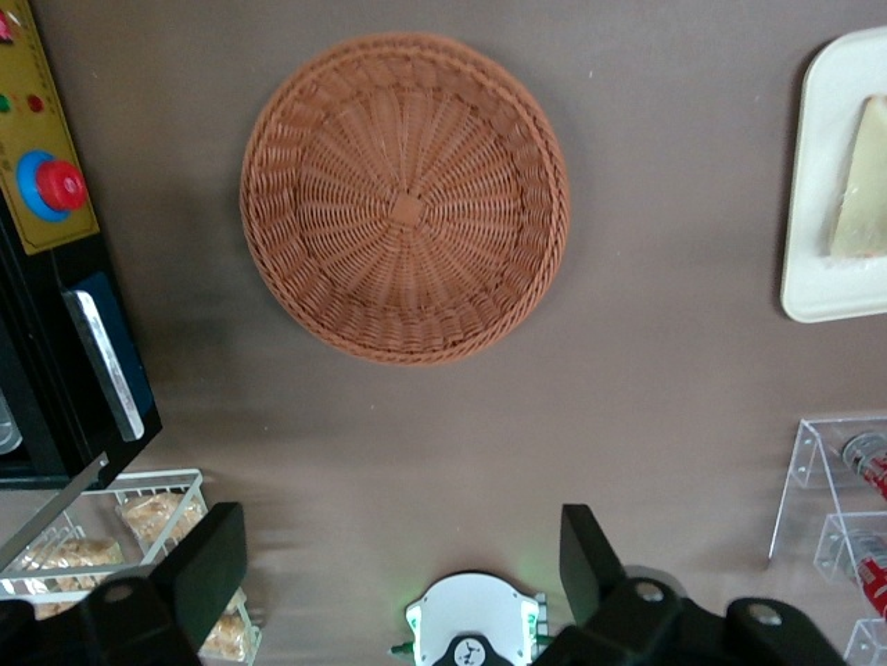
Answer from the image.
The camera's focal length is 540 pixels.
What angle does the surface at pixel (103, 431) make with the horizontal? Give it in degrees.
84 deg.
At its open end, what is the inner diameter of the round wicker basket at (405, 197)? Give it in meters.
0.274 metres.
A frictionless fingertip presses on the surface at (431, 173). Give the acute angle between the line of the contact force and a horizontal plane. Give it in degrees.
90 deg.
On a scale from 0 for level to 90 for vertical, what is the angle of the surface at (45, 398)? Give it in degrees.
43 deg.
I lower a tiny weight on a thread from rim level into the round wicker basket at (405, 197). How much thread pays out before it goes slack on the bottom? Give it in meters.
0.045 metres.
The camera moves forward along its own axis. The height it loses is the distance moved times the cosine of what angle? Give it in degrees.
25 deg.
